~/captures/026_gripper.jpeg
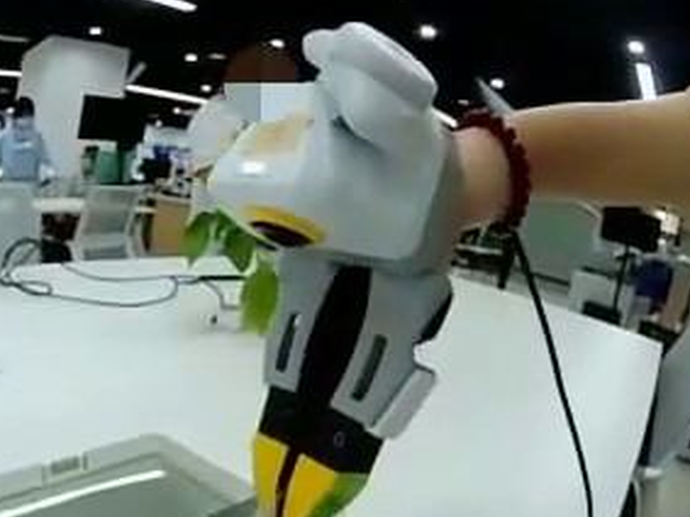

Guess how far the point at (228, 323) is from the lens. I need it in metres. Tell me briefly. Somewhere near 0.793 metres.
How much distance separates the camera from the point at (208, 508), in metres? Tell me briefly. Somewhere near 0.273 metres.
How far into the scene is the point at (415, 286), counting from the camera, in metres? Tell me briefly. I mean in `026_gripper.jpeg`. It's 0.191 metres away.
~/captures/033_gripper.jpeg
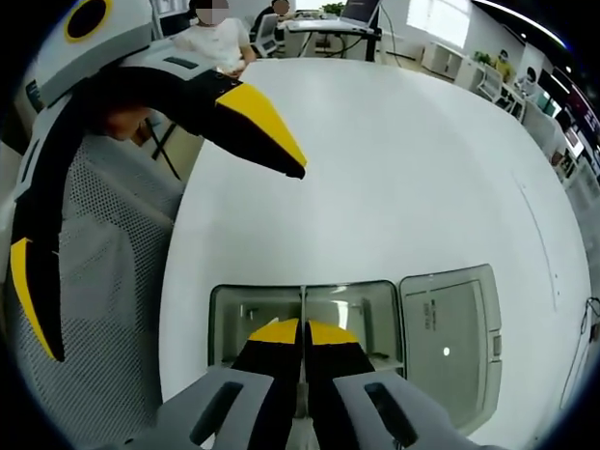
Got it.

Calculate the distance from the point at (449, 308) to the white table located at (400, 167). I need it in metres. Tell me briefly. About 0.171 metres.
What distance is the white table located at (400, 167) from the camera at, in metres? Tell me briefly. Looks like 0.222 metres.
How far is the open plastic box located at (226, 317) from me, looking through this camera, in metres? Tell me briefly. 0.123 metres or so.
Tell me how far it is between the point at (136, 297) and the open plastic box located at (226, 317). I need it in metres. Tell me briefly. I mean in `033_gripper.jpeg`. Somewhere around 0.157 metres.
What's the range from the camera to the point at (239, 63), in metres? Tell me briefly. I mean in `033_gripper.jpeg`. Maybe 0.839 metres.
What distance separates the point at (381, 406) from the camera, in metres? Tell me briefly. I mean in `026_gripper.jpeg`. I'd say 0.185 metres.
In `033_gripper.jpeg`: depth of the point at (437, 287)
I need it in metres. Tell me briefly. Somewhere near 0.126 metres.
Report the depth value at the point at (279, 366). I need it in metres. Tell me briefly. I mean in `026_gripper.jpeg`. Maybe 0.221 metres.
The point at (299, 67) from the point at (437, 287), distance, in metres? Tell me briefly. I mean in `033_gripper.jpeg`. Roughly 0.543 metres.
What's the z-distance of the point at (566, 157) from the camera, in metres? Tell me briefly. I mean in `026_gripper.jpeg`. Maybe 0.222 metres.
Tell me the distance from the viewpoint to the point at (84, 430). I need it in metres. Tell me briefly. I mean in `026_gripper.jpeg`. Its depth is about 0.384 metres.
